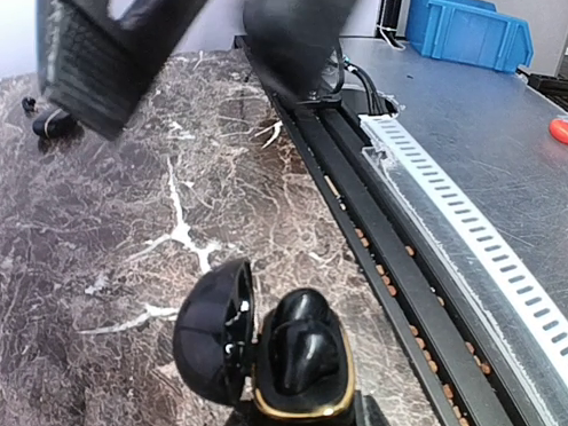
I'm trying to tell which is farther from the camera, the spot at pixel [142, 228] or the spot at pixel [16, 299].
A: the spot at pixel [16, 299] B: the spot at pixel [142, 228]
B: the spot at pixel [142, 228]

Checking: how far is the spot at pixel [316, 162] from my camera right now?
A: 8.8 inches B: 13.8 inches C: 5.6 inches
B: 13.8 inches

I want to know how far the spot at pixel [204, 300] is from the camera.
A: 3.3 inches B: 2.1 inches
A: 3.3 inches

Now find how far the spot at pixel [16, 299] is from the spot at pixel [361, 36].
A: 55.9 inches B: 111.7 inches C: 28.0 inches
C: 28.0 inches

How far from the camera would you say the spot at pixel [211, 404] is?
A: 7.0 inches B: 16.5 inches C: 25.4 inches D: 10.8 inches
A: 7.0 inches

